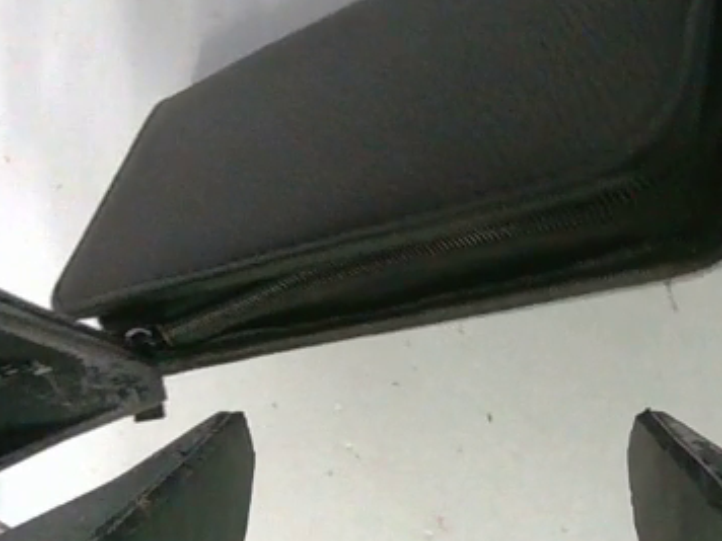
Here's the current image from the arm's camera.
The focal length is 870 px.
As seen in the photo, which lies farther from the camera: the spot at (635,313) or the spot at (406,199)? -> spot at (635,313)
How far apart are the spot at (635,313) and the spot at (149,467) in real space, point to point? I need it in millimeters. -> 144
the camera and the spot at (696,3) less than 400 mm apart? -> yes
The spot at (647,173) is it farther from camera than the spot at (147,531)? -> yes
